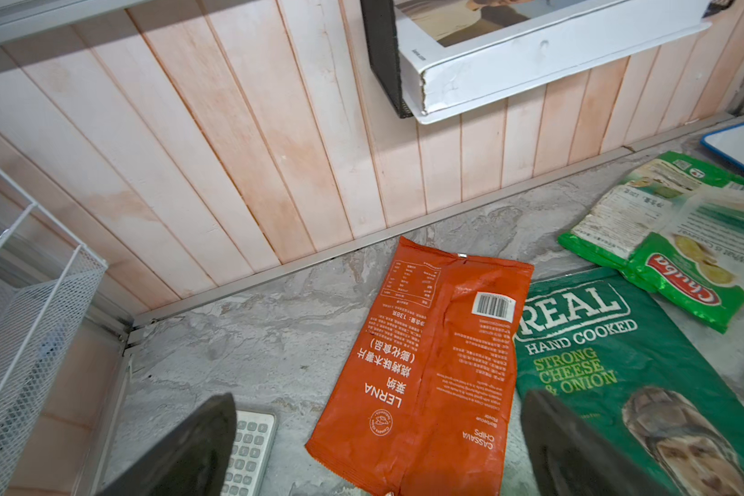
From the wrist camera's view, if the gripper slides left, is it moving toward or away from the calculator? Toward
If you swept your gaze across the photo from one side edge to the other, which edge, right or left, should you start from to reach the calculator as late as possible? Right
